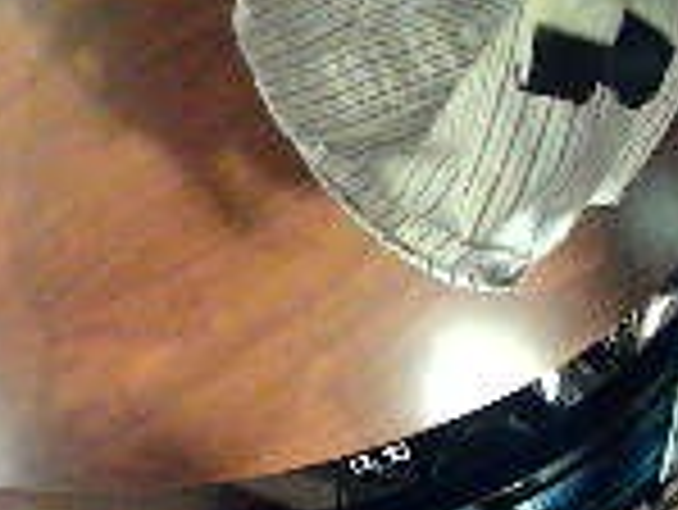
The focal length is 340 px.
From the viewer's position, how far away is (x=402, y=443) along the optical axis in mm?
271

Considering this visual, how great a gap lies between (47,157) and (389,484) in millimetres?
356

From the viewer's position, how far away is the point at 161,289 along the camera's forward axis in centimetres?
14.5

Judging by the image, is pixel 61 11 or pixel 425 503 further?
pixel 425 503

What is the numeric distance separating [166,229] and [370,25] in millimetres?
127

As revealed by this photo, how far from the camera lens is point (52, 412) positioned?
15.1 cm

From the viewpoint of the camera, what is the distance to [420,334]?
0.155 metres

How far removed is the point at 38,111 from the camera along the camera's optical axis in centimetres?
12.8

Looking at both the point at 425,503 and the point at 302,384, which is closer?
the point at 302,384

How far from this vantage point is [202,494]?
3.108 feet

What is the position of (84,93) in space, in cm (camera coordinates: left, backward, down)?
(12.3, -13.0, -8.7)

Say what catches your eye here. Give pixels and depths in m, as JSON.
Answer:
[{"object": "brown wooden table", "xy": [102, 239], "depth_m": 0.140}]

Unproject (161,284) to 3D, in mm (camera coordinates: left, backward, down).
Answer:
(82, -145, 15)

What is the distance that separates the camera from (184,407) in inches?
6.05

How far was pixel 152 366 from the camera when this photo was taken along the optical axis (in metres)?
0.150

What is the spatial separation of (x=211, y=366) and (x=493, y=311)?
0.131 meters

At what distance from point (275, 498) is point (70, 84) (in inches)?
47.14
